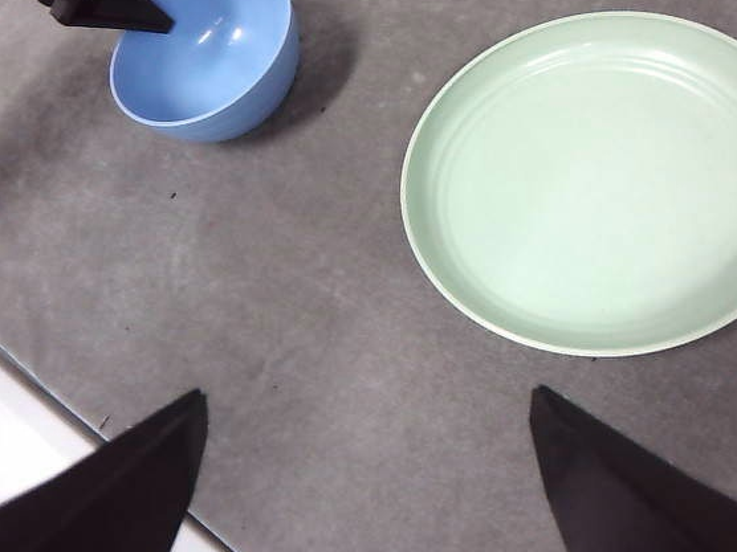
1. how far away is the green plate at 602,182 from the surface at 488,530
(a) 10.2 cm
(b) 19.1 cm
b
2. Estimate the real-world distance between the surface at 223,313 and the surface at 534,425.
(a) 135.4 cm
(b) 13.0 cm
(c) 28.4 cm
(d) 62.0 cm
c
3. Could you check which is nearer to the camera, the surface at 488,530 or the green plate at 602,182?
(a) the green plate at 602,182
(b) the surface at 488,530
b
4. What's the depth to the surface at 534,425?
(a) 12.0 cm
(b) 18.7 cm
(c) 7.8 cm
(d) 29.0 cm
a
